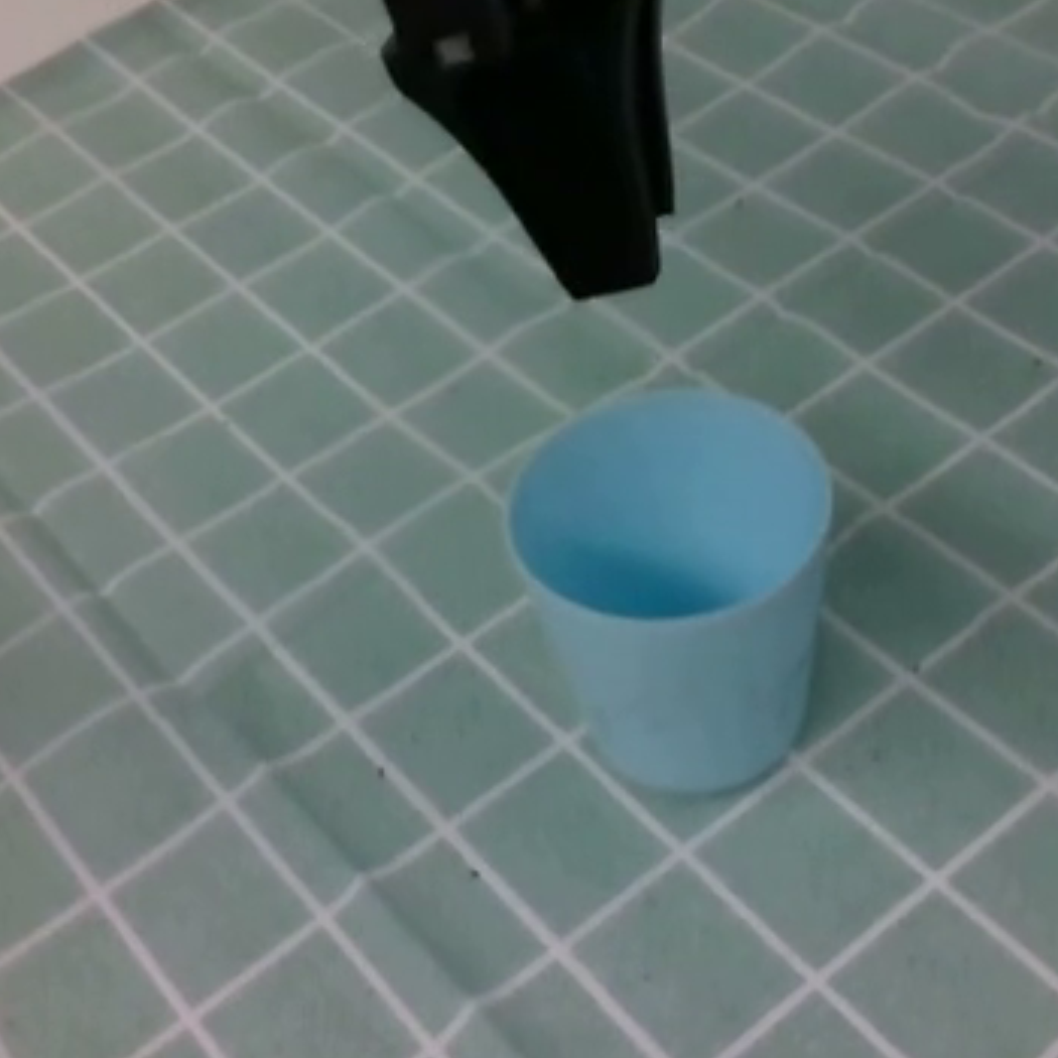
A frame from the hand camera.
Is the cup located at (669,515)'s width under 100 millimeters?

yes

What is the true length of the cup located at (669,515), not its size in pixels? Tell me briefly.

About 102 millimeters.

